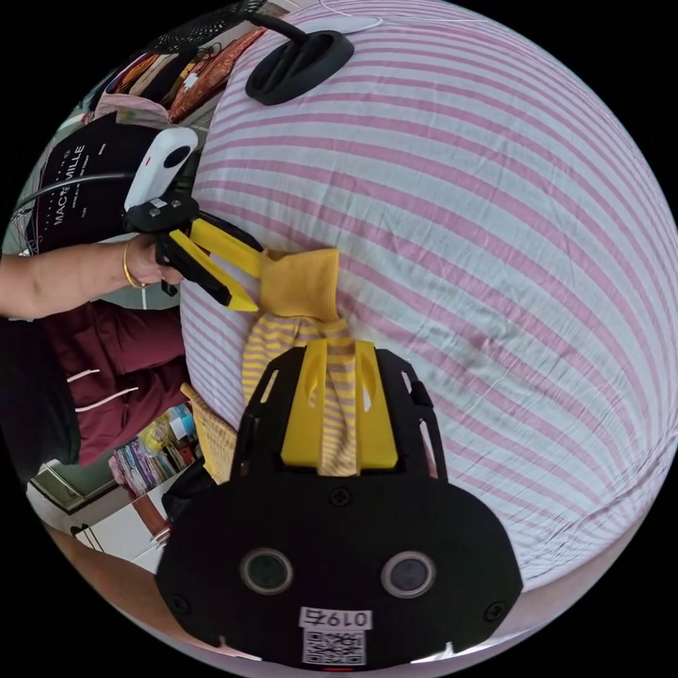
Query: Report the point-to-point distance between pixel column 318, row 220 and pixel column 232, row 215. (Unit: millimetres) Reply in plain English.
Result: The 3D distance between pixel column 318, row 220 and pixel column 232, row 215 comes to 180 mm.
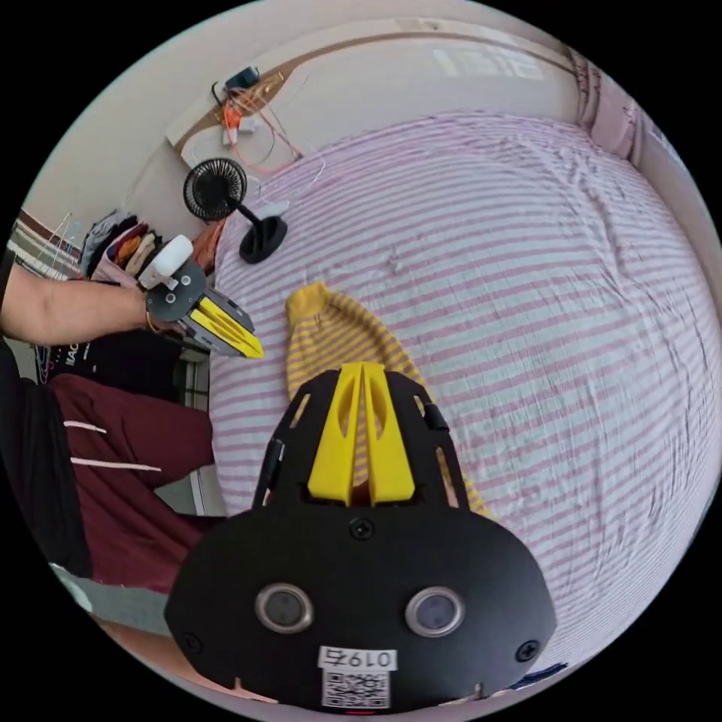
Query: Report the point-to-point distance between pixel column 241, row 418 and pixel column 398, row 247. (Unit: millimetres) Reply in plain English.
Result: The 3D distance between pixel column 241, row 418 and pixel column 398, row 247 comes to 617 mm.
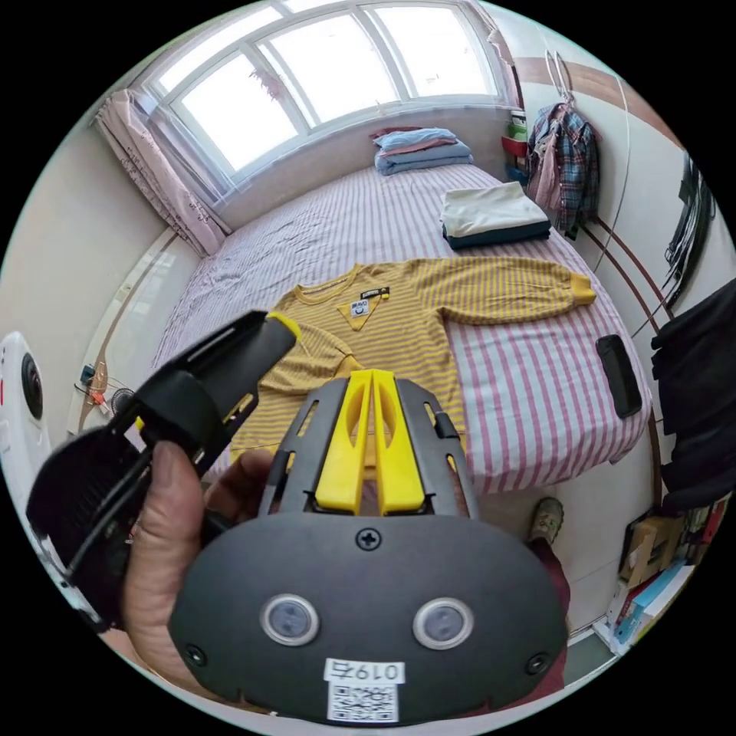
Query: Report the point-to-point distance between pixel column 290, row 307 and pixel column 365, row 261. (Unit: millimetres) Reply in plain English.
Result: The 3D distance between pixel column 290, row 307 and pixel column 365, row 261 comes to 393 mm.
